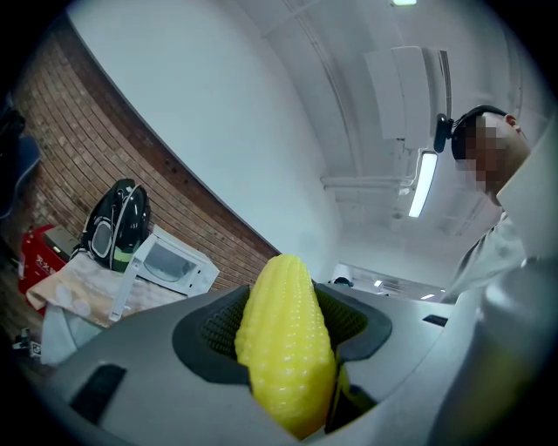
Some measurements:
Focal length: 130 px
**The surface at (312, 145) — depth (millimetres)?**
About 1628 millimetres

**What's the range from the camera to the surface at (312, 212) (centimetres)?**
About 188 centimetres

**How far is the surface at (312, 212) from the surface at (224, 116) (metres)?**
About 1.55 metres

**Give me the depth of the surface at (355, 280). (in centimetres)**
About 598 centimetres

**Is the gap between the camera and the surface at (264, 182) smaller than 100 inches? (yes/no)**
Yes

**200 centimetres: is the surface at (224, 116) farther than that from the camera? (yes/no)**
No

